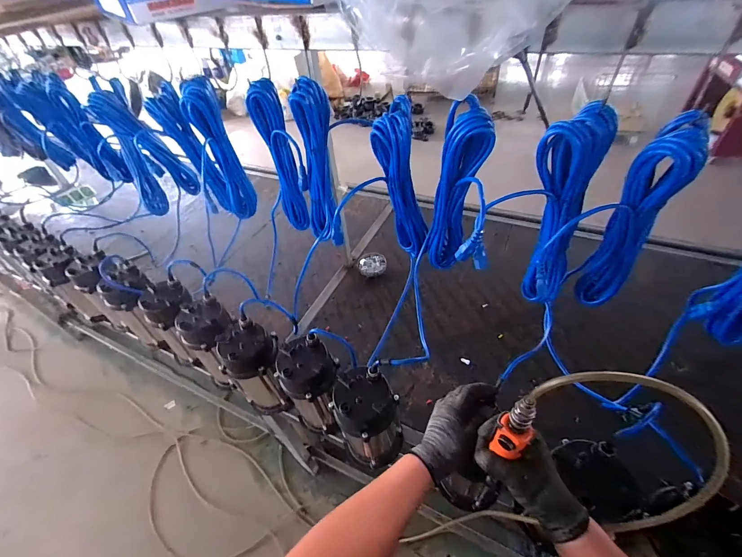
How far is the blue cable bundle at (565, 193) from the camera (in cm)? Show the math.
Edge pixels: (599, 100), (527, 300)
Actual size: about 36.7 cm
Size in pixels = sqrt((599 - 527)^2 + (300 - 100)^2) = 213 px
Focal length: about 330 px
Depth = focal length * actual size / size in pixels = 330 * 36.7 / 213 = 56.9 cm
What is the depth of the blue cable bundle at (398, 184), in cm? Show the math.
Edge pixels: (392, 100), (414, 257)
Actual size: about 32.5 cm
Size in pixels = sqrt((414 - 392)^2 + (257 - 100)^2) = 159 px
Depth = focal length * actual size / size in pixels = 330 * 32.5 / 159 = 67.5 cm
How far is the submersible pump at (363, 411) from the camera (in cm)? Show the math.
Edge pixels: (361, 366), (373, 469)
Actual size: about 22.7 cm
Size in pixels = sqrt((373 - 361)^2 + (469 - 366)^2) = 104 px
Depth = focal length * actual size / size in pixels = 330 * 22.7 / 104 = 72.0 cm
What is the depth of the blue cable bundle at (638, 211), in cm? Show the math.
Edge pixels: (704, 112), (576, 298)
Actual size: about 37.2 cm
Size in pixels = sqrt((704 - 576)^2 + (298 - 112)^2) = 226 px
Depth = focal length * actual size / size in pixels = 330 * 37.2 / 226 = 54.3 cm
